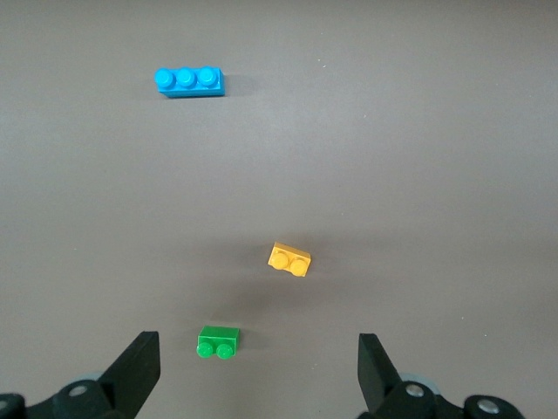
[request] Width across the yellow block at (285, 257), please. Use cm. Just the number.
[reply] 3.7
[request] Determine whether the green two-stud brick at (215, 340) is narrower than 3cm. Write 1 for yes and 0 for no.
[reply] 0
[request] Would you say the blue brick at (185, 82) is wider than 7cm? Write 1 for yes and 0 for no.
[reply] 0
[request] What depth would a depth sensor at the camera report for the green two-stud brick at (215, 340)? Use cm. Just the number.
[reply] 54.7
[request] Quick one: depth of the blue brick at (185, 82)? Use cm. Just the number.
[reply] 48.4
